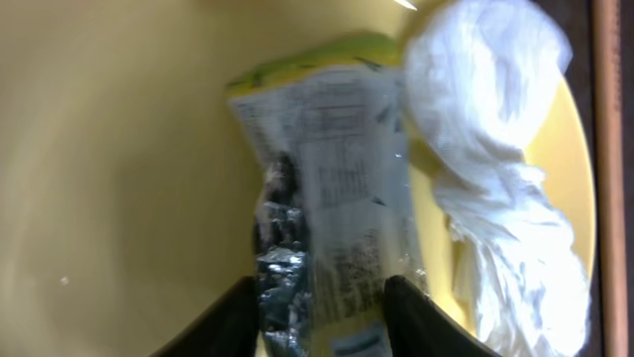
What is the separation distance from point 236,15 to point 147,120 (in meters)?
0.038

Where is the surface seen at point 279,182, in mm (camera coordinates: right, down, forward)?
(-10, 1, 80)

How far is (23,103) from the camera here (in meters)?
0.074

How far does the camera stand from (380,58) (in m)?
0.089

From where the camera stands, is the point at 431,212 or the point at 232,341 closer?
the point at 232,341

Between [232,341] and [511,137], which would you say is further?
[511,137]

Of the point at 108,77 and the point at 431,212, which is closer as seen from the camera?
the point at 108,77

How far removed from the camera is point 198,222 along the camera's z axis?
0.309 feet

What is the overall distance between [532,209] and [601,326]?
0.093m

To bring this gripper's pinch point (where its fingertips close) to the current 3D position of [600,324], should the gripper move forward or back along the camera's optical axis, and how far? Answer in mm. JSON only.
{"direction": "forward", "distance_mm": 39}

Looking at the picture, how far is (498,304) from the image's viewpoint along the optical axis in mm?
96

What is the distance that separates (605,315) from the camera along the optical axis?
134 millimetres

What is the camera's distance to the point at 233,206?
9.6cm

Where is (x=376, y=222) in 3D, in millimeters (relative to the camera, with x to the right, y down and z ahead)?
(14, 11, 82)

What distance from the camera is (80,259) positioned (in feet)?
0.279

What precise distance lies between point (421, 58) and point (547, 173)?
0.193ft

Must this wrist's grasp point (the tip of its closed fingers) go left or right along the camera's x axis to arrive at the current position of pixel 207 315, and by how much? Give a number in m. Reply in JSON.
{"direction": "left", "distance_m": 0.023}

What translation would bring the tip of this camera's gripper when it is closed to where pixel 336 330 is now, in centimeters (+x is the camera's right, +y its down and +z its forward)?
(0.5, 0.4, -1.4)

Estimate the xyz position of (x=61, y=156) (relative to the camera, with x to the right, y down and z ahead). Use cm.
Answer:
(-6.6, -0.6, 8.1)

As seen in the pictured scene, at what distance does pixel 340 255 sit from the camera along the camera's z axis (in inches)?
3.16

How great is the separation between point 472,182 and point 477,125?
0.054 ft

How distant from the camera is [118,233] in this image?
0.088 metres

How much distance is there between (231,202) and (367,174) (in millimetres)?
41

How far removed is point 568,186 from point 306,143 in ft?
0.293

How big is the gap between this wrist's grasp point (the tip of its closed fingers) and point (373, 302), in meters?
0.020
